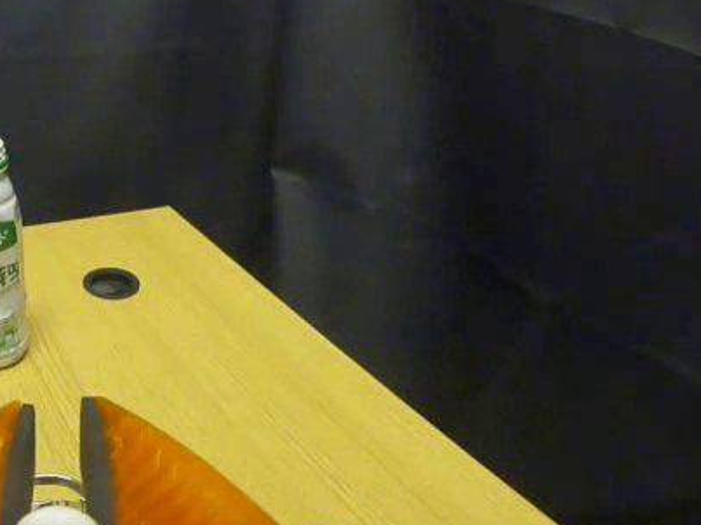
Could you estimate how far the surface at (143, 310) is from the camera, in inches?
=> I'd estimate 19.0 inches.
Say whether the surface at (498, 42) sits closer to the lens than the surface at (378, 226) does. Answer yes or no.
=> Yes.
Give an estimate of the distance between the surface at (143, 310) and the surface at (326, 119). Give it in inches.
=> Approximately 18.4 inches.
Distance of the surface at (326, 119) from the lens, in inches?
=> Close to 32.3 inches.
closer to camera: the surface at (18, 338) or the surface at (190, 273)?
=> The surface at (18, 338), it seems.
